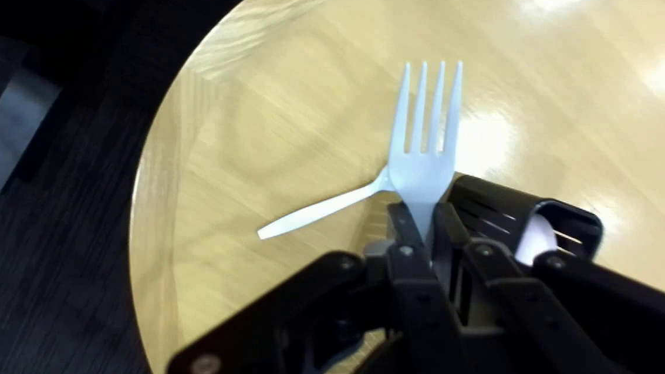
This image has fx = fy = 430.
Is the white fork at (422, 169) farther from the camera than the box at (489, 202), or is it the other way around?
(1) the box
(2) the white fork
1
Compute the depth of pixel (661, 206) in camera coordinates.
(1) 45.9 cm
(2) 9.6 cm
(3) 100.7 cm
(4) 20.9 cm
1
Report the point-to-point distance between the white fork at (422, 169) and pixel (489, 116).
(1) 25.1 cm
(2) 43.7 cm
1
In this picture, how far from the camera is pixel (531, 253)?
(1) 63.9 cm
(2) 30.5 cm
2
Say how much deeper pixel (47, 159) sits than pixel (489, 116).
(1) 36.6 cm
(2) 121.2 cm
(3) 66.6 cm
1
